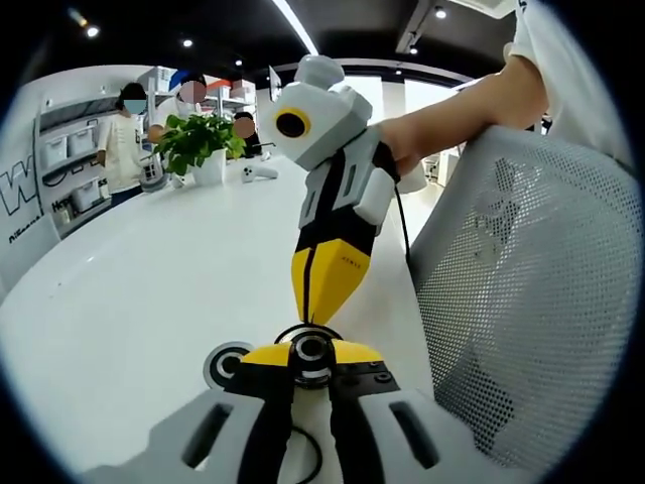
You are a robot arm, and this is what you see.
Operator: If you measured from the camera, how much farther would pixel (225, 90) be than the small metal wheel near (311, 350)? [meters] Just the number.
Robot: 2.68
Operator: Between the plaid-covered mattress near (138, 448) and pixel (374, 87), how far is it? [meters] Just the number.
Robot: plaid-covered mattress not visible
